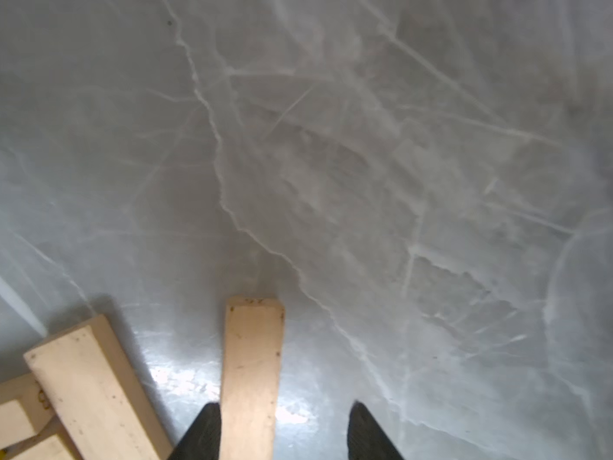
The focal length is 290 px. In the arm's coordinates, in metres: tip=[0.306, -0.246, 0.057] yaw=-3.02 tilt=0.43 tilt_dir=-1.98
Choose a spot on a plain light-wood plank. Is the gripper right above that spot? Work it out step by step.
Plain light-wood plank: at (254, 324)
Where the gripper would land: (267, 375)
Offset right in the image ≈ -0.005 m
Offset up in the image ≈ 0.022 m
Image right, in the arm's axes = (cos(yaw), sin(yaw)) = (cos(-3.02), sin(-3.02)) = (-0.993, -0.121)
Image up, in the arm's axes = (-sin(yaw), cos(yaw)) = (0.121, -0.993)
Move = offset right × image right + offset up × image up = -0.005 × (-0.993, -0.121) + 0.022 × (0.121, -0.993) = (0.008, -0.021) m
New position = tip + move = (0.306, -0.246) + (0.008, -0.021) = (0.314, -0.267) m
Length of the move = √(0.008² + (-0.021)²) = 0.022 m
Lined up (within 0.02 m)? 0.022 ≥ 0.02, so no
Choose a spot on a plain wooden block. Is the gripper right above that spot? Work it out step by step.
Plain wooden block: at (80, 367)
Where the gripper would land: (267, 375)
Offset right in the image ≈ -0.071 m
Offset up in the image ≈ 0.010 m
Image right, in the arm's axes = (cos(yaw), sin(yaw)) = (cos(-3.02), sin(-3.02)) = (-0.993, -0.121)
Image up, in the arm's axes = (-sin(yaw), cos(yaw)) = (0.121, -0.993)
Move = offset right × image right + offset up × image up = -0.071 × (-0.993, -0.121) + 0.010 × (0.121, -0.993) = (0.072, -0.001) m
New position = tip + move = (0.306, -0.246) + (0.072, -0.001) = (0.378, -0.247) m
Length of the move = √(0.072² + (-0.001)²) = 0.072 m
Lined up (within 0.02 m)? 0.072 ≥ 0.02, so no
